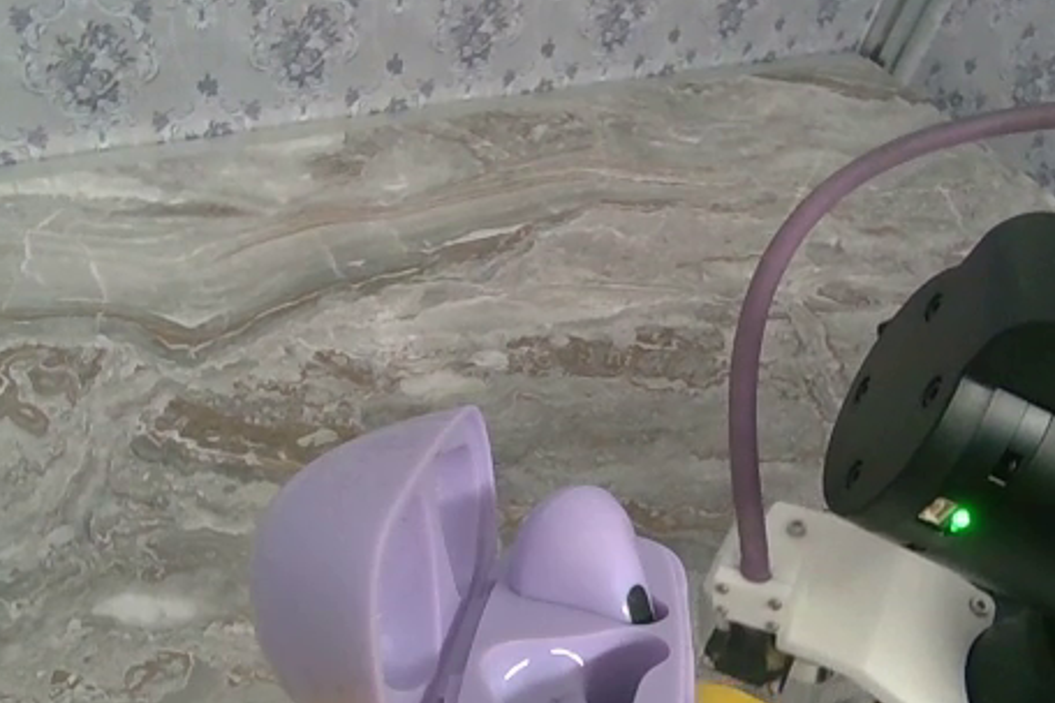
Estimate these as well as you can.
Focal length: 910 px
Q1. Which side of the earbud located at (574, 551), right or left from the camera's view, can a gripper come in from sideways with no risk of bumping the lid?
A1. Right

Q2. Pushing the lid over toward the earbud located at (574, 551): right or left, camera view?
A2. Right

